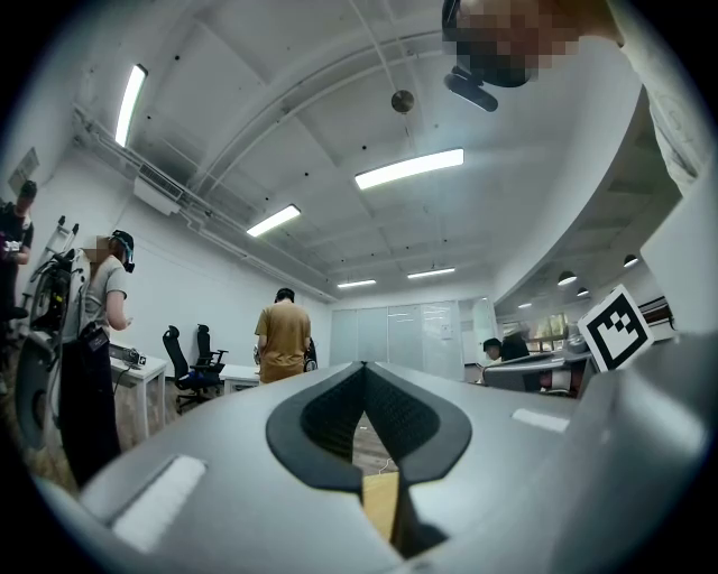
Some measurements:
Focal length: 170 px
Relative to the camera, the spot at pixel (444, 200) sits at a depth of 2.52 meters.
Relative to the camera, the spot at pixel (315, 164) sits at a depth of 2.02 meters.
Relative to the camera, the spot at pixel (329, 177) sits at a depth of 2.23 meters.
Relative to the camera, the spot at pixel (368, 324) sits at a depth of 4.78 meters.
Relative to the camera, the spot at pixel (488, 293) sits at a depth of 3.67 meters.
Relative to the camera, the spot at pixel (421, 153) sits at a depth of 1.83 meters.
